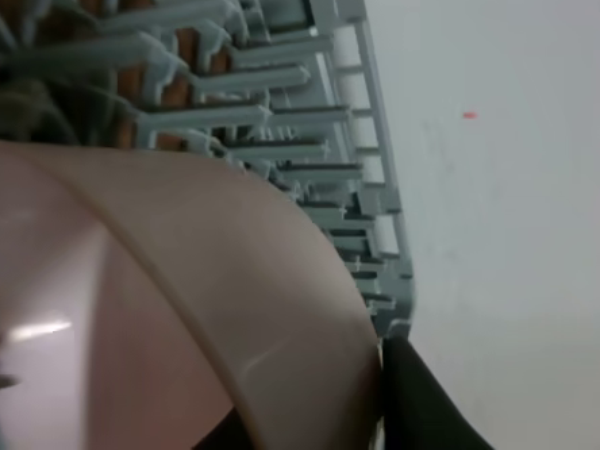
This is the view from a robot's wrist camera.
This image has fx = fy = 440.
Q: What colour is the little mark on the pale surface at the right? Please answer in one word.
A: Red
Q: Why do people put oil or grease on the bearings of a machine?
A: It reduces friction and wear so the parts can turn smoothly.
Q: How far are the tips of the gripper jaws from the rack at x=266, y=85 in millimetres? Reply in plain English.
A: Around 222 millimetres to the rack at x=266, y=85.
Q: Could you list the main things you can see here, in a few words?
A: A pinkish rounded dish, a plastic rack, black gripper parts, a pale surface
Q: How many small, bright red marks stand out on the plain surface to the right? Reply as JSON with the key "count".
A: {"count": 1}
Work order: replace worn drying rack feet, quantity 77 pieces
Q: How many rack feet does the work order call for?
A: The work order calls for 77 pieces.
